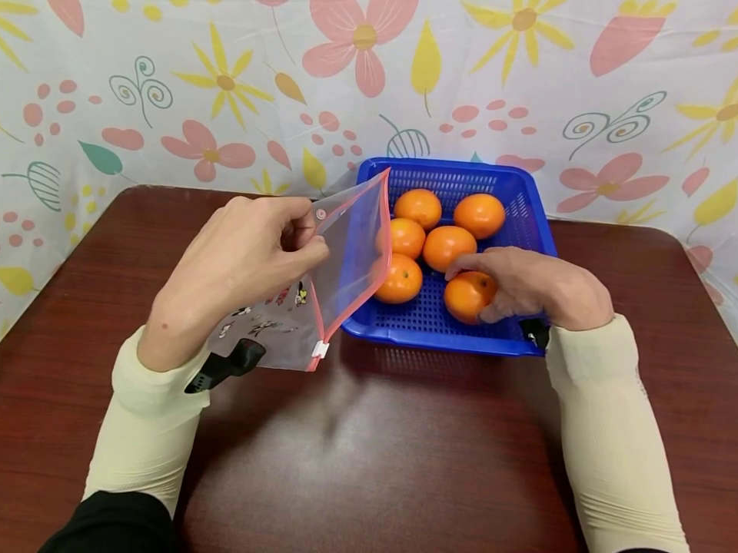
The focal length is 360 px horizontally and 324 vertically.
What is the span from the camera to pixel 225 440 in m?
0.42

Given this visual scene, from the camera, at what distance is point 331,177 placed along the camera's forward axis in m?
0.62

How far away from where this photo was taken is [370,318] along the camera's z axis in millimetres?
517

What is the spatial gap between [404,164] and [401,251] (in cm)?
16.8

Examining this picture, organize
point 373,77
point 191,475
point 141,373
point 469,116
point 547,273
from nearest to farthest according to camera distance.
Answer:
1. point 141,373
2. point 547,273
3. point 191,475
4. point 373,77
5. point 469,116

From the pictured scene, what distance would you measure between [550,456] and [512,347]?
15.9 centimetres

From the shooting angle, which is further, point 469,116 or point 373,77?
point 469,116

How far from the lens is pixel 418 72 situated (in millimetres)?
466

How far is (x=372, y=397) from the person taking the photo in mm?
456

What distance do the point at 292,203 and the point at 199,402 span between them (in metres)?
0.20

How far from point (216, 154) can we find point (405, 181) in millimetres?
318

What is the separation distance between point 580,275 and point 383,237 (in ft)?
0.61

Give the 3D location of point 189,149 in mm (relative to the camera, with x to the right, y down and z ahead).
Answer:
(-296, -233, 591)

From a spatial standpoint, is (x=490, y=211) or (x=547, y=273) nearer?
(x=547, y=273)

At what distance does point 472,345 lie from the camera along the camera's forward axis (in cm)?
39.0

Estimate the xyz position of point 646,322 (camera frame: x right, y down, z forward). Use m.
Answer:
(0.388, 0.072, 0.530)

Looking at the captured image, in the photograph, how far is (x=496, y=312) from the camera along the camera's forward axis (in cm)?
41.1

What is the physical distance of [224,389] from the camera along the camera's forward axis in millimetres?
453

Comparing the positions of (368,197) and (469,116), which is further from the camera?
(469,116)

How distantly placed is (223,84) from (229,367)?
0.42 metres

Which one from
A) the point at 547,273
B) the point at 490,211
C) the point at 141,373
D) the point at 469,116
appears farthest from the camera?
the point at 490,211

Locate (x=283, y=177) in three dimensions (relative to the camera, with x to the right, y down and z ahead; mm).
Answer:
(-148, -191, 628)

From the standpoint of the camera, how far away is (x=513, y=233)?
56.1 cm
